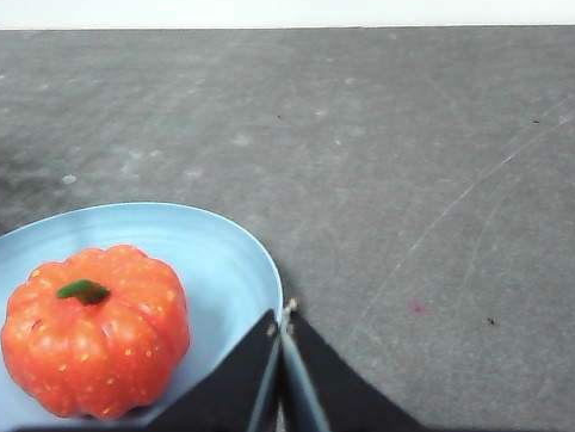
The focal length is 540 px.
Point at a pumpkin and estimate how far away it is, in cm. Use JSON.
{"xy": [96, 331], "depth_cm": 22.0}
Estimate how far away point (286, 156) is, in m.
0.440
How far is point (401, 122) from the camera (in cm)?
47.7
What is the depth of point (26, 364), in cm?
21.9
